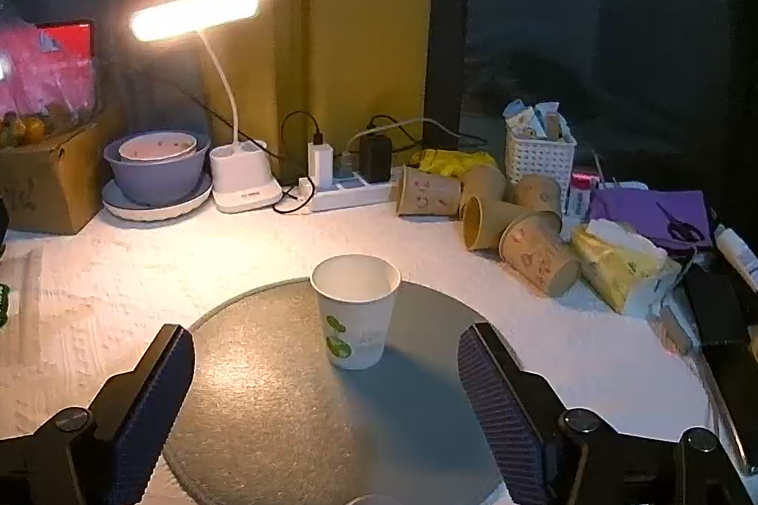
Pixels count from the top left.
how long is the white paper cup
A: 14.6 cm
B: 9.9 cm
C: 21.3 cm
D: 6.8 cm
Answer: B: 9.9 cm
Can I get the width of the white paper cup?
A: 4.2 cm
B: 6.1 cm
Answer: B: 6.1 cm
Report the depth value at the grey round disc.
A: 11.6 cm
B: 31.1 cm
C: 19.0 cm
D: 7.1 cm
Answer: B: 31.1 cm
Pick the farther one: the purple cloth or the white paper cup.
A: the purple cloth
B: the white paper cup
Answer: A: the purple cloth
